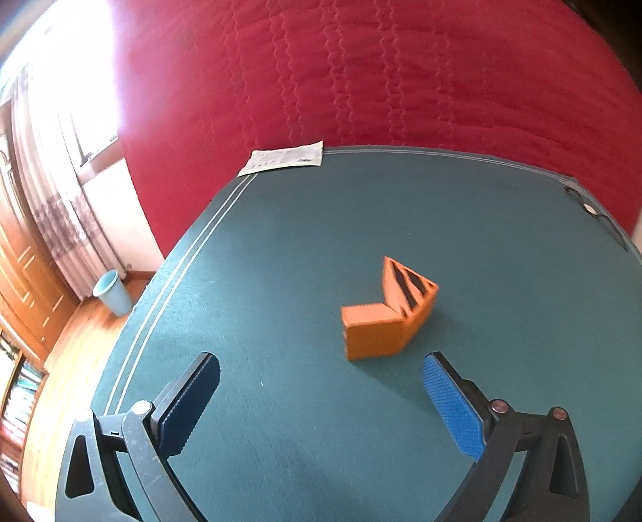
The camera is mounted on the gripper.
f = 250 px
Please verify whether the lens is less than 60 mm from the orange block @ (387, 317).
no
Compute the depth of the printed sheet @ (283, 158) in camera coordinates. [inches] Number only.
15.5
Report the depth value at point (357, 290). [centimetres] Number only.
18.4
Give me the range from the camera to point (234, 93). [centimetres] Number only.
37.2
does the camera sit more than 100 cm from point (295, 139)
no
